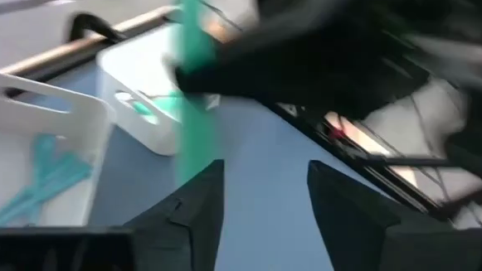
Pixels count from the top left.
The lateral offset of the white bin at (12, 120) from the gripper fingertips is 0.24 m left.
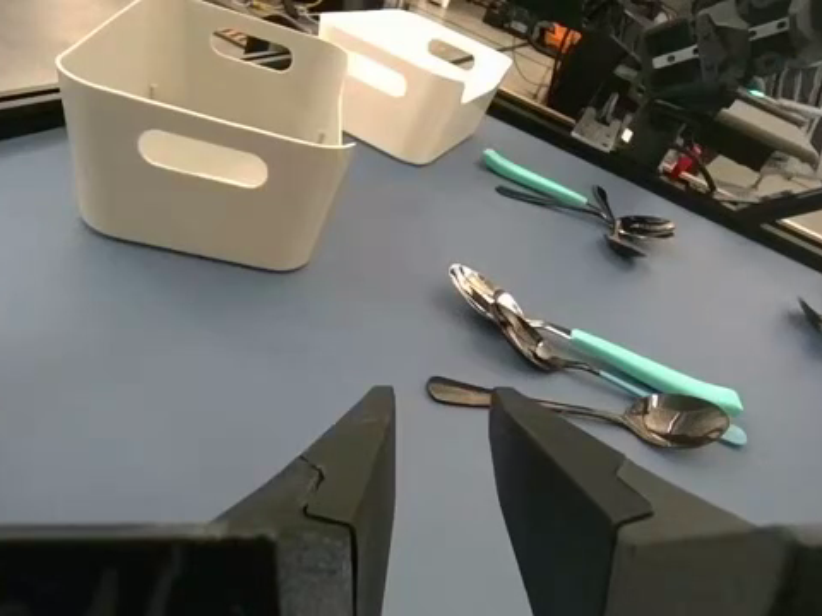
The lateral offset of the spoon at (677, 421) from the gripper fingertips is 0.15 m right.
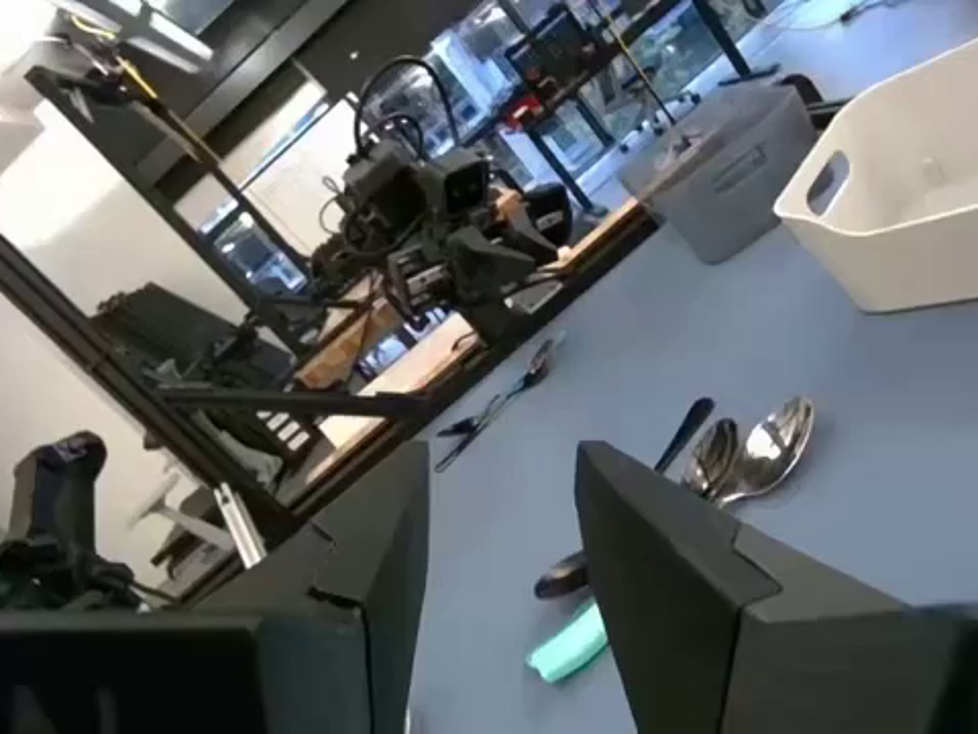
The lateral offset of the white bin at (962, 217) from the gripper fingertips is 0.22 m right.
